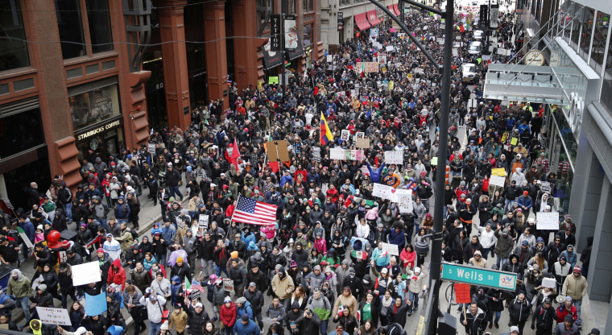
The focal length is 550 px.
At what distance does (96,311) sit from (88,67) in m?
13.1

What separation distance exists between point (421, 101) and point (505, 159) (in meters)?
9.78

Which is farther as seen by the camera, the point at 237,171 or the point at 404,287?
the point at 237,171

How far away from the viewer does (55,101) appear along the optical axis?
19203mm

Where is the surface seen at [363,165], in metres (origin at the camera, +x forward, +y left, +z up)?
(19.38, -2.05, 0.07)

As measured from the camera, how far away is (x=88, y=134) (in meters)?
21.2

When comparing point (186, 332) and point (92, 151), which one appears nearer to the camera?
point (186, 332)

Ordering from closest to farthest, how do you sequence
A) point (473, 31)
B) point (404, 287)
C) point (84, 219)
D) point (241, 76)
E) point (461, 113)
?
1. point (404, 287)
2. point (84, 219)
3. point (461, 113)
4. point (241, 76)
5. point (473, 31)

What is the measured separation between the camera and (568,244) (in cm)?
1322

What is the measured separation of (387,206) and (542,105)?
678 inches

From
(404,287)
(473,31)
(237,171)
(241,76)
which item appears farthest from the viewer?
(473,31)

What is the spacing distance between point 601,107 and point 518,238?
4.01m

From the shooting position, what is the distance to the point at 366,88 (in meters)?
33.6

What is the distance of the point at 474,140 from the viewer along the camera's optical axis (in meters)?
21.9

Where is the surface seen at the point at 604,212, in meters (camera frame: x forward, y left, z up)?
(13.01, -7.12, -1.09)

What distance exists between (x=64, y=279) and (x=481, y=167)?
13652 millimetres

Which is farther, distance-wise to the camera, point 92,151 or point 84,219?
point 92,151

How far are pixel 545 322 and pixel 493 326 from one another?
4.41 feet

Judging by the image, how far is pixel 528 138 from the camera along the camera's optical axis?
22531mm

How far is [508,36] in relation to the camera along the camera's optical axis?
217 ft

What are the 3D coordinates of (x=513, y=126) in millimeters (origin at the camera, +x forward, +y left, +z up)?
(24500, -9315, 1827)

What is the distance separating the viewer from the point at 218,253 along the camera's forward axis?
13211 mm

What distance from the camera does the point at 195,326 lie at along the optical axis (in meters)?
10.8
